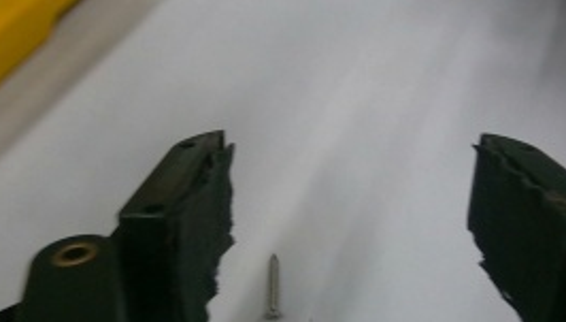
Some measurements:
The distance from the camera to point (150, 222) is 0.072 m.
The distance from the camera to point (303, 184) is 0.199 m.
The distance from the camera to the small metal screw at (273, 286) is 0.176 m.
The distance from the camera to point (179, 161) is 0.091 m.
The distance from the camera to point (109, 278) is 0.067 m.
The distance from the camera to point (520, 77) is 0.242 m.
